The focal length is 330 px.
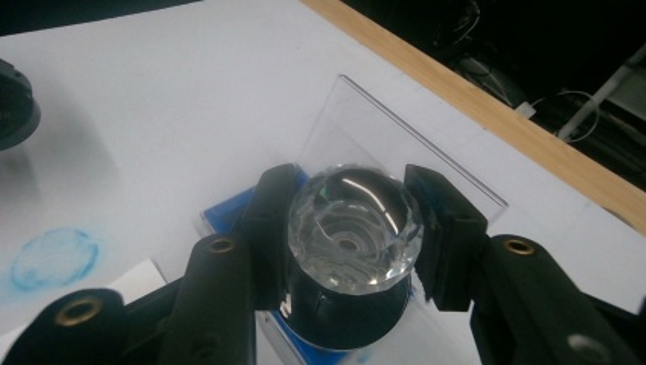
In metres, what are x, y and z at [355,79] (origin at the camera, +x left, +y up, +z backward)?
(-0.039, 0.121, -0.391)

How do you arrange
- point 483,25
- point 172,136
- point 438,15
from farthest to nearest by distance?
point 483,25, point 438,15, point 172,136

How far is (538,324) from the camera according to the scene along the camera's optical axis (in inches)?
1.97

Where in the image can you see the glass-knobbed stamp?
(354, 221)

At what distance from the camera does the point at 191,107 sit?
326 mm

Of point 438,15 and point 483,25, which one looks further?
point 483,25

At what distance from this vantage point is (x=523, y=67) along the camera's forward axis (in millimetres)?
1608

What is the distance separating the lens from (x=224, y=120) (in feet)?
1.049

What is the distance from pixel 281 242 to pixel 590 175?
1.392 feet

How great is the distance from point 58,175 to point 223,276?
10.71 inches

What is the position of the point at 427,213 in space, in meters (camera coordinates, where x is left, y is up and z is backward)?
(-0.027, -0.008, -0.087)

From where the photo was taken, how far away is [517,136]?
1.295 feet

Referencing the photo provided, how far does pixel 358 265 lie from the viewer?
85 millimetres

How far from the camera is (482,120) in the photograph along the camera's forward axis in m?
0.403

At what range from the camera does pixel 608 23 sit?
1238mm

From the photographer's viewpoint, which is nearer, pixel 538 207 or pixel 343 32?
pixel 538 207

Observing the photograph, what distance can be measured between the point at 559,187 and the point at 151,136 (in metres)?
0.390

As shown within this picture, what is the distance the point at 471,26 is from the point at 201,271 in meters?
1.934
